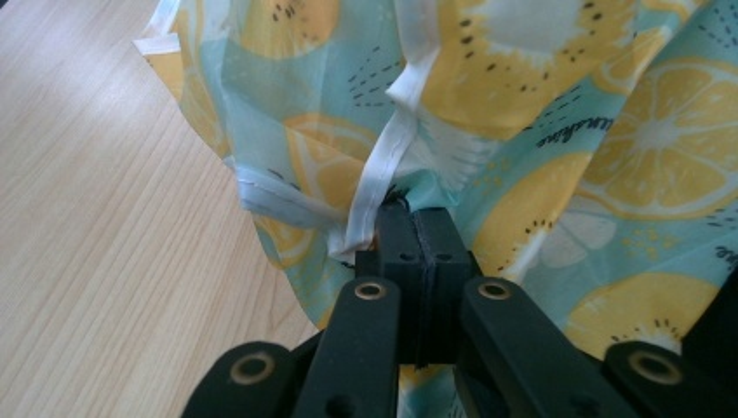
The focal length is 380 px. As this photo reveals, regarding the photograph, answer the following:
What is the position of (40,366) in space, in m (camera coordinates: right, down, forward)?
(-0.152, 0.073, 0.174)

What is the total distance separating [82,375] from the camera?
0.542ft

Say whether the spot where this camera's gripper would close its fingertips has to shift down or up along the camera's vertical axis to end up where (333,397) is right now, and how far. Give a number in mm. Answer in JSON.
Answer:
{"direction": "down", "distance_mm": 17}

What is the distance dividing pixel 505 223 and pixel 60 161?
27.9cm

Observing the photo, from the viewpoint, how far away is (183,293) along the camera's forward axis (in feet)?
0.55

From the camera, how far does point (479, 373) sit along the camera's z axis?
0.230ft

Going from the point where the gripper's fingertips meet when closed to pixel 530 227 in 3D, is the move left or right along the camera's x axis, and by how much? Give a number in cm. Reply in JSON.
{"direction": "right", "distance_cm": 3.3}

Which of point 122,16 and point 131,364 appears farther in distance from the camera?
point 122,16

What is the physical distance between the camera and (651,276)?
0.11 meters

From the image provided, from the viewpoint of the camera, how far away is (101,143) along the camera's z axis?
0.24 meters

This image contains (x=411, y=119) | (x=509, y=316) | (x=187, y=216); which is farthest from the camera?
(x=187, y=216)

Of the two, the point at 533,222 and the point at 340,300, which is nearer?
the point at 340,300

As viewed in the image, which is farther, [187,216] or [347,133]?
[187,216]

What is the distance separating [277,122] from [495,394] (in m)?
0.08

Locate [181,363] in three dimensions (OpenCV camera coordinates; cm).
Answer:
(-7.7, 6.3, 15.3)

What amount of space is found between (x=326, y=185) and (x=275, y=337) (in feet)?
0.24

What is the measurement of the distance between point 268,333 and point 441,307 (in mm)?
90

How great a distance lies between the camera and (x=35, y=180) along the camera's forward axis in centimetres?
24.3

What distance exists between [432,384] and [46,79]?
14.84 inches

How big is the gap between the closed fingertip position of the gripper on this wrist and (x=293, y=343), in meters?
0.06

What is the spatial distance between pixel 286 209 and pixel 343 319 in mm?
47

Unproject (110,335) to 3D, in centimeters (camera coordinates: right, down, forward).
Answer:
(-11.8, 5.7, 17.1)

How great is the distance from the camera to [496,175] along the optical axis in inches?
4.04

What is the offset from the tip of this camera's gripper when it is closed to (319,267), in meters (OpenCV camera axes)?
(-0.026, 0.011, 0.008)

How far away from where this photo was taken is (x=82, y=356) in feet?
0.56

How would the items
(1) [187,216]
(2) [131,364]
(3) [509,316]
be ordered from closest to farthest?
(3) [509,316]
(2) [131,364]
(1) [187,216]

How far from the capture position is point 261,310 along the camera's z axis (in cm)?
15.3
